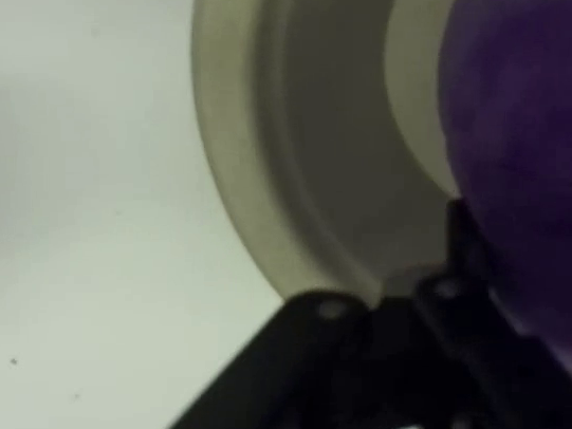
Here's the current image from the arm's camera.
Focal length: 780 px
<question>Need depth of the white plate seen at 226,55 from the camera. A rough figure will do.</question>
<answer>~17 centimetres.</answer>
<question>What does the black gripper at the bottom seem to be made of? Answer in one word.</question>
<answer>Plastic</answer>
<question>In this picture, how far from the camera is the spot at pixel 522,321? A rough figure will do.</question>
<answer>~14 centimetres.</answer>
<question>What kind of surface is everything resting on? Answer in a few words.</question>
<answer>A plain white surface with small specks</answer>
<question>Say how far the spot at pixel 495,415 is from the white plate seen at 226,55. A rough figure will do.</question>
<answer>~10 centimetres.</answer>
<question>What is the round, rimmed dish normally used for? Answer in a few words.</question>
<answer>Holding or serving food</answer>
